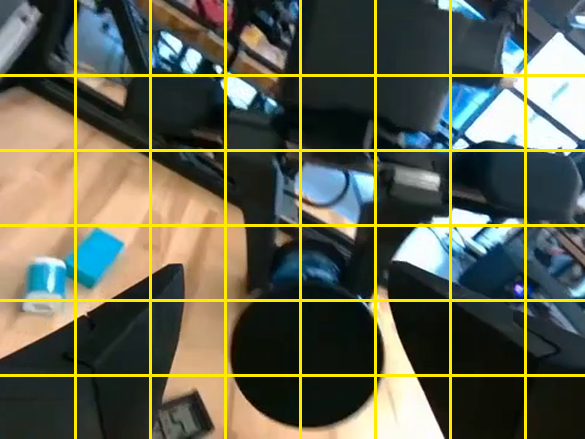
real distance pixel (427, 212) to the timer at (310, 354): 8 cm
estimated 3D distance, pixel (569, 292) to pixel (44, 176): 374 cm
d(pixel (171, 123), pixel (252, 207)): 5 cm
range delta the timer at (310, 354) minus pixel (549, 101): -419 cm
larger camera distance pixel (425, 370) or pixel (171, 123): pixel (171, 123)
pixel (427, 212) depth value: 17 cm
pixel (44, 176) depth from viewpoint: 41 cm
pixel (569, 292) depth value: 323 cm
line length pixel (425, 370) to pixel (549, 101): 511 cm
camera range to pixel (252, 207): 18 cm
